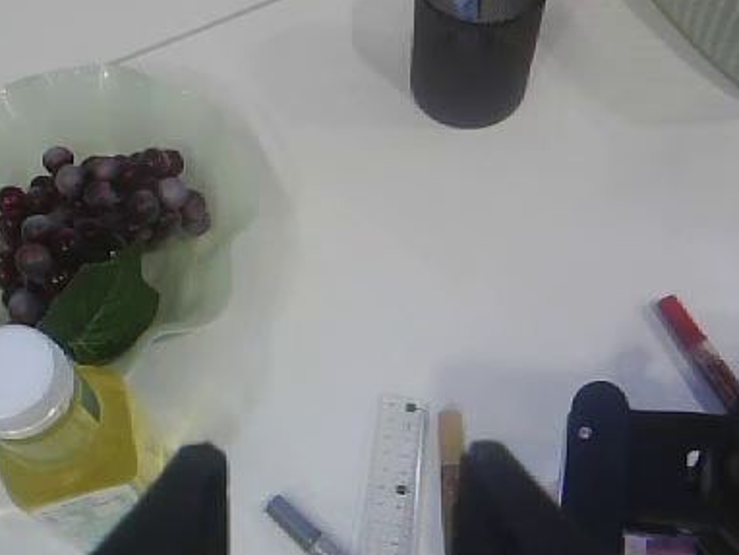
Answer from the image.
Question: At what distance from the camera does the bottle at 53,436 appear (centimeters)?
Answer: 37.1cm

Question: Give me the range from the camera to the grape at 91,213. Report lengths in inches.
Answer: 20.9in

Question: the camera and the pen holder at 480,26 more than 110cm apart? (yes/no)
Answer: No

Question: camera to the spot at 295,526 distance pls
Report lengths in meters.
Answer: 0.517m

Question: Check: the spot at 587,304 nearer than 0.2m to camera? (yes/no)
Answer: No

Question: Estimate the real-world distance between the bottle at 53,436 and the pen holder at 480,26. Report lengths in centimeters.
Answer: 33.4cm

